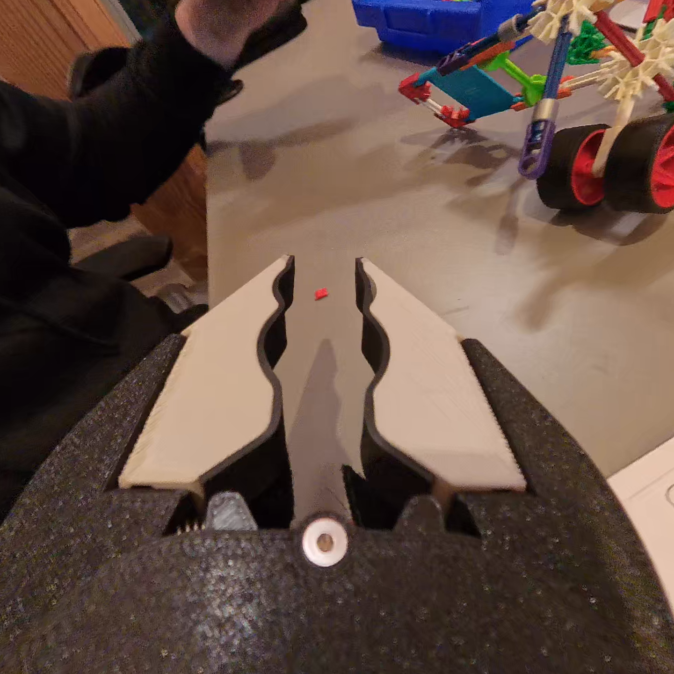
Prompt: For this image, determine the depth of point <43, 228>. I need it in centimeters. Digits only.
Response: 29.3

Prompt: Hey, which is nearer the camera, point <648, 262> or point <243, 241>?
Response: point <648, 262>

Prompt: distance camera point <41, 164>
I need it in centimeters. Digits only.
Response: 33.5

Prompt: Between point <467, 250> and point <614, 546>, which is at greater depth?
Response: point <467, 250>

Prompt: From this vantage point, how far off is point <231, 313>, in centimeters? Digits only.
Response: 10.2

